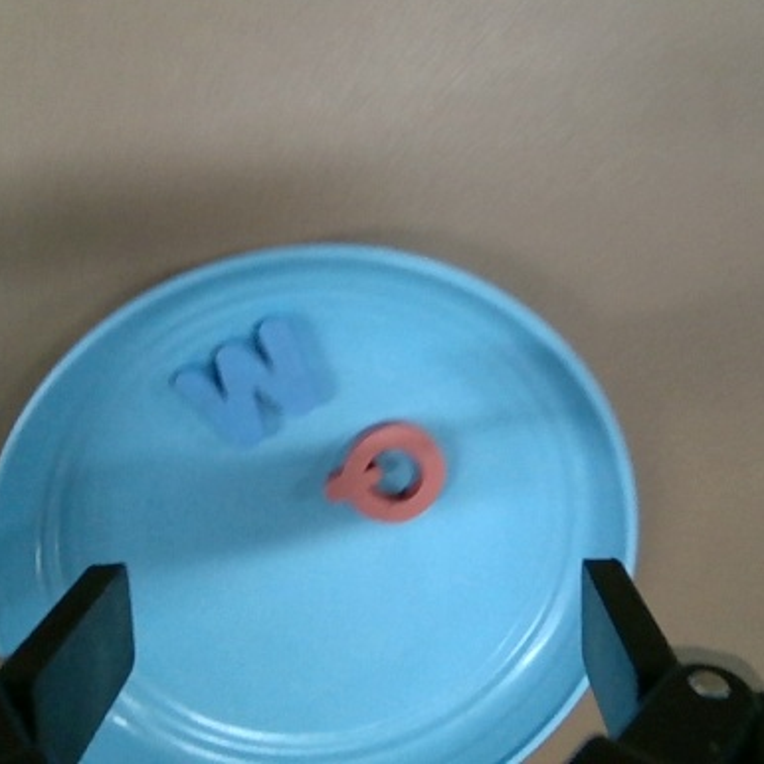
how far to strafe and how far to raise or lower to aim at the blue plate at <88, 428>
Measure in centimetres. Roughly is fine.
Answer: 8 cm left, then 1 cm up
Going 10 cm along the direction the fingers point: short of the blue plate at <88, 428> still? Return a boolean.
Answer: False
